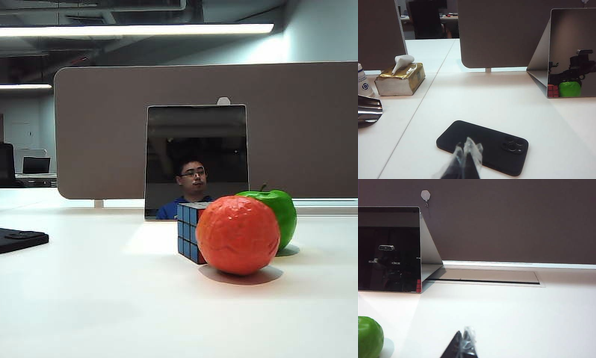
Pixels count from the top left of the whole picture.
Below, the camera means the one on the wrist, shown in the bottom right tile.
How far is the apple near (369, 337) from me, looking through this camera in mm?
249 millimetres
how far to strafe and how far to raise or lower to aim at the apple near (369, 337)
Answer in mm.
155 millimetres left, 136 millimetres down
